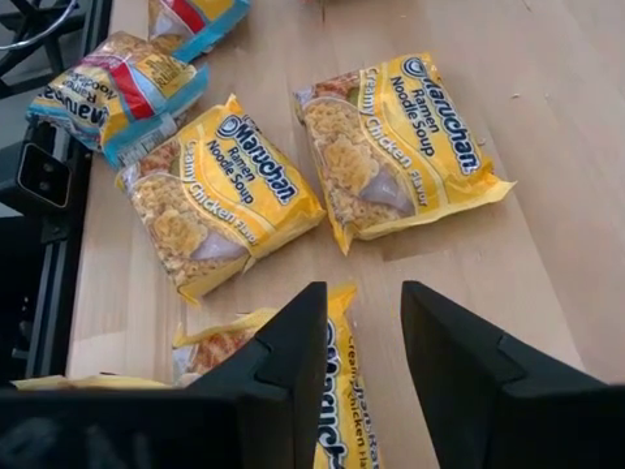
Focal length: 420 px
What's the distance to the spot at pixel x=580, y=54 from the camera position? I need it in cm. approximately 31.6 centimeters
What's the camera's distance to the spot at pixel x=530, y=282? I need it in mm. approximately 255 millimeters
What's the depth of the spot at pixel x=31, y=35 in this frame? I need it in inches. approximately 70.5 inches
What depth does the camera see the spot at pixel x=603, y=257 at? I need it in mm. approximately 251 millimeters
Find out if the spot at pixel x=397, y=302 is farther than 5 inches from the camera yes
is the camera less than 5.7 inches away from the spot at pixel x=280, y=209 no
